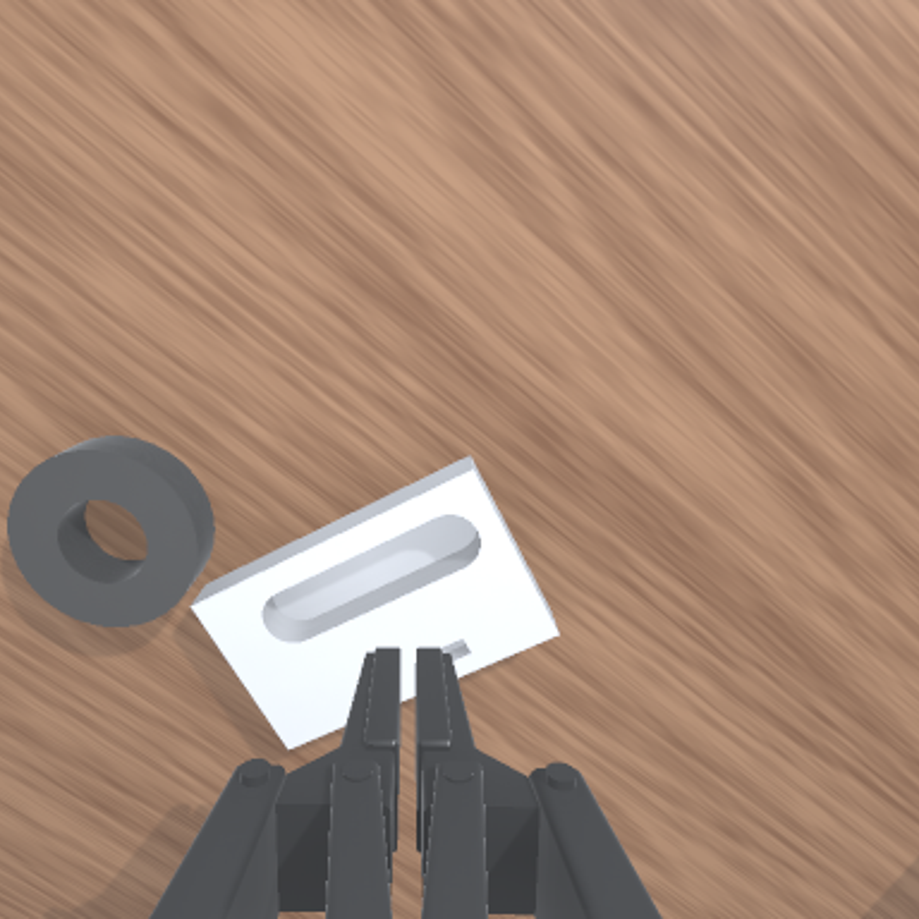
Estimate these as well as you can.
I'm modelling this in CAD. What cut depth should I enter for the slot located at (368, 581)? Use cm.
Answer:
1.6
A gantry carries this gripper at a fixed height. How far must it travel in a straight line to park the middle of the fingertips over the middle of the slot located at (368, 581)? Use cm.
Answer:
2.5
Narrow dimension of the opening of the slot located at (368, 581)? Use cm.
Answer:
2.1
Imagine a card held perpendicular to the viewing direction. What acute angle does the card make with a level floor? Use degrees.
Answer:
17
